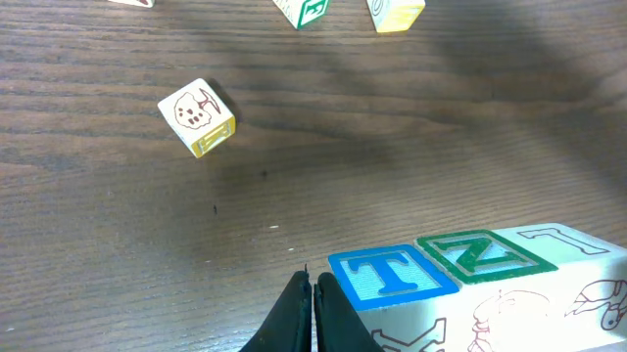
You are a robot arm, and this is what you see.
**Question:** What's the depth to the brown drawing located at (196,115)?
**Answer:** Approximately 178 mm

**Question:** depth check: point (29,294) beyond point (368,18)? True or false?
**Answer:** False

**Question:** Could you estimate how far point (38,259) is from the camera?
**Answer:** Approximately 172 mm

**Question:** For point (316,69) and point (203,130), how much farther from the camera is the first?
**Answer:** Approximately 57 mm

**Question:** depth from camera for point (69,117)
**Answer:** Approximately 191 mm

